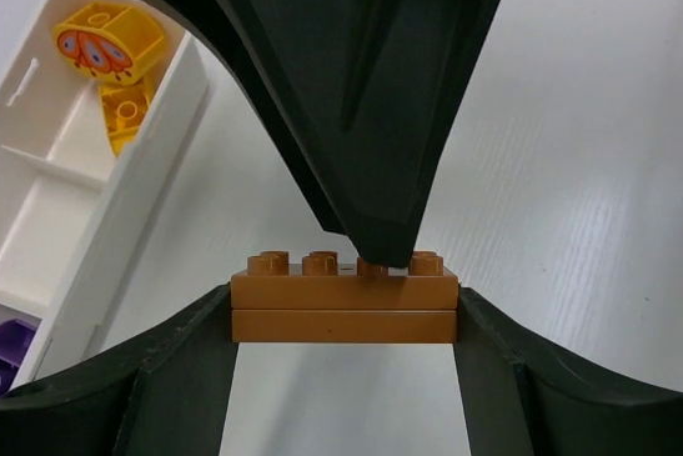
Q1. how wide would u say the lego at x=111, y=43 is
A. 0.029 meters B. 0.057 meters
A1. B.

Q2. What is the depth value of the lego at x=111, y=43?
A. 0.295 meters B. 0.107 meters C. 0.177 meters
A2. A.

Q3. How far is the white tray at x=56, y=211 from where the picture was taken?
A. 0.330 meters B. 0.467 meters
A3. A.

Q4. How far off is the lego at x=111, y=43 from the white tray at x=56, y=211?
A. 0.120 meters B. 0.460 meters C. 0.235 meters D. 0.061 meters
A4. A.

